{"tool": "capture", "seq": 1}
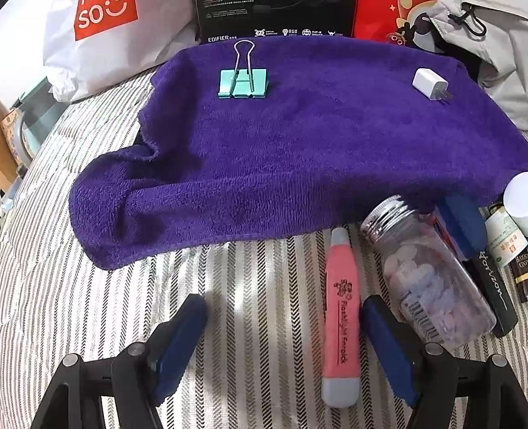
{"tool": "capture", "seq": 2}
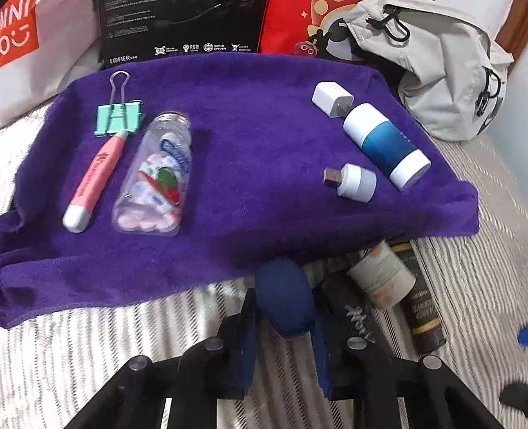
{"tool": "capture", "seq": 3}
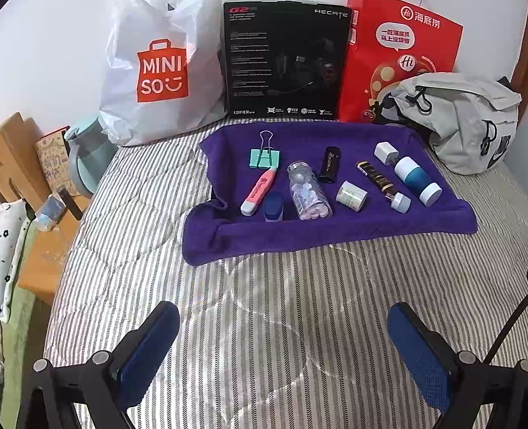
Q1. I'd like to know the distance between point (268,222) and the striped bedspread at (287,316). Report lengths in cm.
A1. 9.6

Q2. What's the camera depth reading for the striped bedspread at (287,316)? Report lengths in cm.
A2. 22.9

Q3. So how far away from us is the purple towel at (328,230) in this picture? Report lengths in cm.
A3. 26.3

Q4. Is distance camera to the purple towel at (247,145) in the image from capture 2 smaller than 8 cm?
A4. No

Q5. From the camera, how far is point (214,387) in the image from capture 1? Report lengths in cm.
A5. 9.6

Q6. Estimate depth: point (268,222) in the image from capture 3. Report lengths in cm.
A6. 25.7

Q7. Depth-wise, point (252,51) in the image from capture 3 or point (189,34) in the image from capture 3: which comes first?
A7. point (189,34) in the image from capture 3

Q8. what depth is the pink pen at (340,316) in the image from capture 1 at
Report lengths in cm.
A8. 10.1

